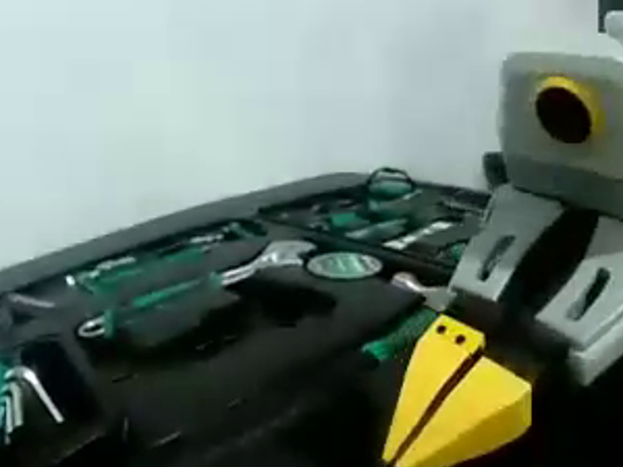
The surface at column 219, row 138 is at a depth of 0.720 m.
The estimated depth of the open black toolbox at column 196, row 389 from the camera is 0.184 m.
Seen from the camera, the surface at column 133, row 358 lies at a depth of 0.210 m.
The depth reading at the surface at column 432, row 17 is 1.058 m.
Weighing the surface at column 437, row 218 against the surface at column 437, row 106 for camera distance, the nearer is the surface at column 437, row 218.
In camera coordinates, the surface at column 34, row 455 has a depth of 0.137 m.
